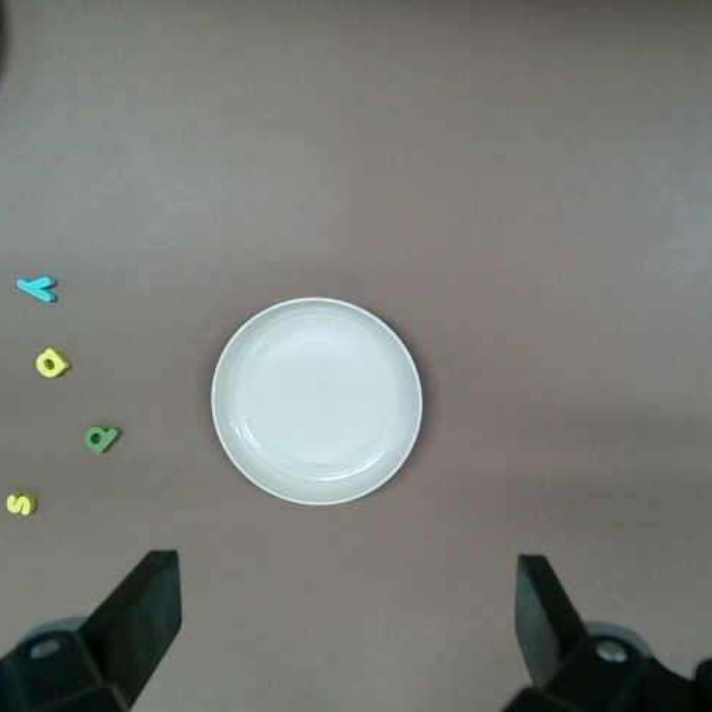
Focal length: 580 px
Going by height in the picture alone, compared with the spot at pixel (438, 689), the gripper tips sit higher.
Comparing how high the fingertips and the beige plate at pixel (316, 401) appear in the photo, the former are lower.
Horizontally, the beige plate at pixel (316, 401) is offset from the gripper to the left.
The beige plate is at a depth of 560 millimeters.
